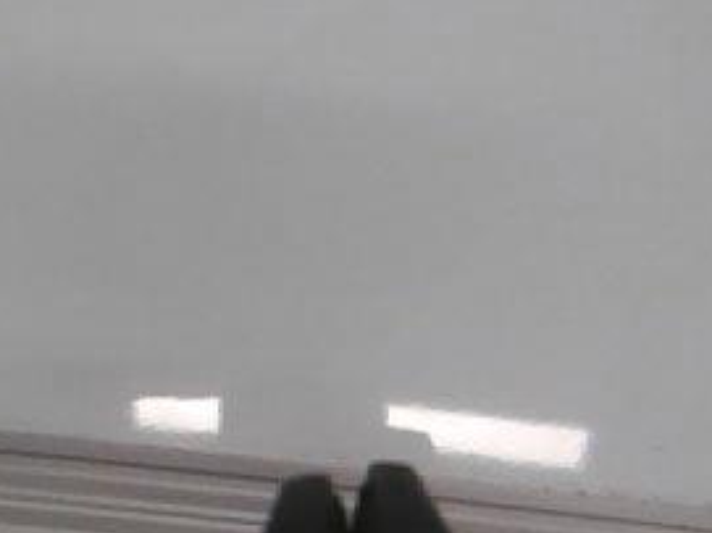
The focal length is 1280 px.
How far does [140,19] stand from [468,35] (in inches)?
1.89

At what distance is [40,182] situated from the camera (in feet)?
0.60

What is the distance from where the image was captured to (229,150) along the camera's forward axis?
0.608 ft

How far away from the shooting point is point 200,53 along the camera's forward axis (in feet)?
0.61

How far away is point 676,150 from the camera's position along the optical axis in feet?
0.62

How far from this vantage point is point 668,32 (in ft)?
0.62

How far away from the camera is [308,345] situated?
7.26 inches

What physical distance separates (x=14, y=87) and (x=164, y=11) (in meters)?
0.02

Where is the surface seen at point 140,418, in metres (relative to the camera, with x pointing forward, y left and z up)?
(0.185, 0.031, -0.022)

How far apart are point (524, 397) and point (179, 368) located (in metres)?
0.05

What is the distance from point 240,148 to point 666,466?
0.08 meters

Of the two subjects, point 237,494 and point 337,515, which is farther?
point 237,494

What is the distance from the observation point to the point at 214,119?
7.30 inches

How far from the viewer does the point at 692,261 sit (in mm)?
189

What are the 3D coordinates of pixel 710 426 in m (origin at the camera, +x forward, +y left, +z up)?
(0.185, -0.051, -0.023)

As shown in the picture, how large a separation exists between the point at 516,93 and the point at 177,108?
0.05m

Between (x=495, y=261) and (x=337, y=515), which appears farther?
(x=495, y=261)

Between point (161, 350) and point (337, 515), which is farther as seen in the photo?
point (161, 350)

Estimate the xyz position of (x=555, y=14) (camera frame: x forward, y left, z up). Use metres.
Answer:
(0.190, -0.030, 0.037)

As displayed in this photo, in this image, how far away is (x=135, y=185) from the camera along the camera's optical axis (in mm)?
184

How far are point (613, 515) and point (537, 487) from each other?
0.040ft
